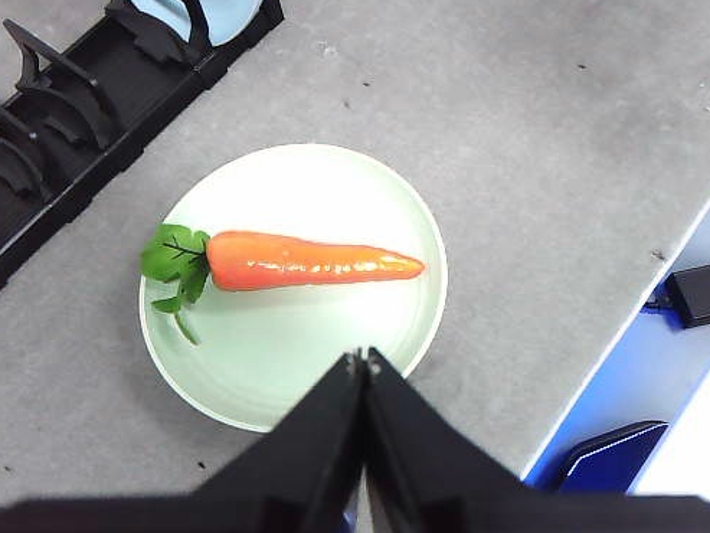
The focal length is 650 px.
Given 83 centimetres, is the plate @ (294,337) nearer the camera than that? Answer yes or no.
yes
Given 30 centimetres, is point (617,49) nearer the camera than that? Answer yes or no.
no
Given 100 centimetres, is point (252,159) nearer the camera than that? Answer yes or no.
yes
